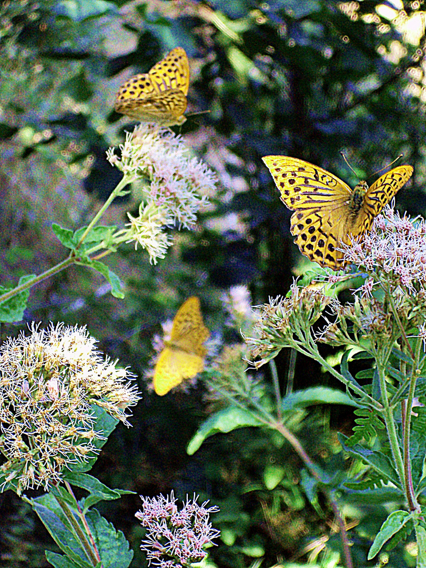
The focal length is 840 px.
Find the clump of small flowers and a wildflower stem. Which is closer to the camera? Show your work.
Clump of small flowers: at (165, 171), depth ≈ 45.6 cm
Wildflower stem: at (406, 432), depth ≈ 34.3 cm
Comparison: 34.3 < 45.6
Answer: wildflower stem
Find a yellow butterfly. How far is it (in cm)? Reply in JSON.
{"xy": [330, 205], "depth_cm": 37.9}
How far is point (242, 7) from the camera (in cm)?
54.1
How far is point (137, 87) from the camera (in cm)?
49.0
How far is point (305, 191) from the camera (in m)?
0.374
